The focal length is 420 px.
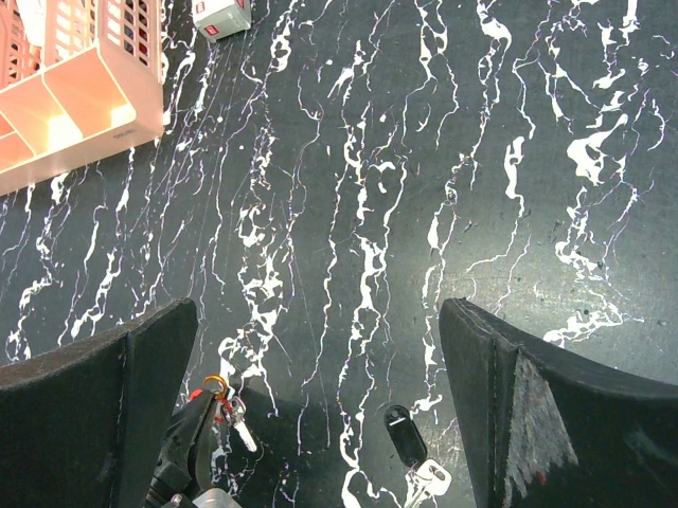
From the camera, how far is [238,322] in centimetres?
40.8

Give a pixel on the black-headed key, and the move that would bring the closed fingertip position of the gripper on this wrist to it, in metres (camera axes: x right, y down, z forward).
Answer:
[398, 432], offset (0.056, 0.124, 0.186)

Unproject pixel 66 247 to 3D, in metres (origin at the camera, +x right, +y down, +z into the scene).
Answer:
(-0.343, -0.014, 0.517)

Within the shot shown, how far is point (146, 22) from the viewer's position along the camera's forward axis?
500 millimetres

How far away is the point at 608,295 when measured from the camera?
0.30m

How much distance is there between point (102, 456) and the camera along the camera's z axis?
87 mm

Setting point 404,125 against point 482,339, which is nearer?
point 482,339

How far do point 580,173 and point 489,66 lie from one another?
0.399 feet

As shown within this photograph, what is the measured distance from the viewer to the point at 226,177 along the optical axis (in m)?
0.44

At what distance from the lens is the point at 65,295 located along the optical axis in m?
0.50

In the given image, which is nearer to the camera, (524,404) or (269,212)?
(524,404)

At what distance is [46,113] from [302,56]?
33.7 cm

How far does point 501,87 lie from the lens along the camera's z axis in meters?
0.35

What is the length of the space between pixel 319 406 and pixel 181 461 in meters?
0.12

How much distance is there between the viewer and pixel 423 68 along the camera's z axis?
0.38 m

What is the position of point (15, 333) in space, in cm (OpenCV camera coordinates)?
(-41.4, 9.7, 52.6)

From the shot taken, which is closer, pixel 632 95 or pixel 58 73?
pixel 632 95

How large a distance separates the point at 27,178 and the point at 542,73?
0.62 m

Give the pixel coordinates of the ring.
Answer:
(215, 383)
